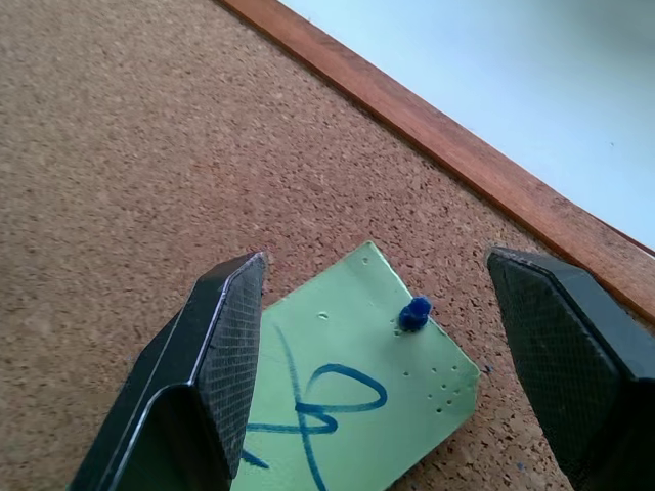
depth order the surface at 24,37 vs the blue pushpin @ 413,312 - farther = surface at 24,37
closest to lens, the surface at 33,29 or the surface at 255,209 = surface at 255,209
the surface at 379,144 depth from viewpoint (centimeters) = 14
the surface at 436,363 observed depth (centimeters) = 11
